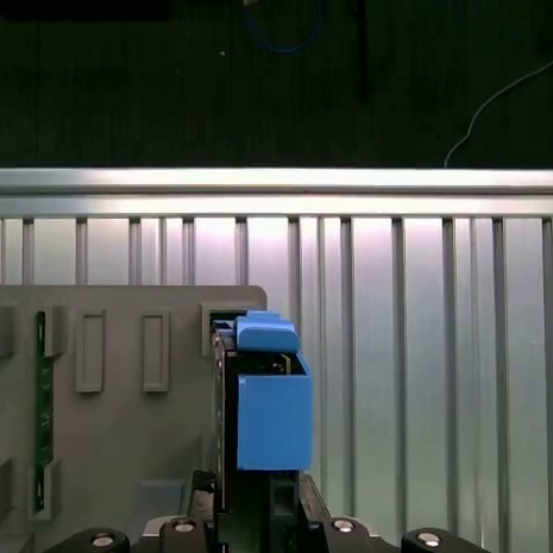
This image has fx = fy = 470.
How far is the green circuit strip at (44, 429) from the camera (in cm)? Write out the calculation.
True size ≈ 13.3 cm
Edge pixels: (44, 312), (44, 508)
Apparent size = 508 − 312 = 196 px
Distance from the camera = focal length × true size ÷ apparent size = 470 × 13.3 ÷ 196 = 31.9 cm
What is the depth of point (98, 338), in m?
0.331
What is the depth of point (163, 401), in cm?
33.8
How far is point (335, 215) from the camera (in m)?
0.357
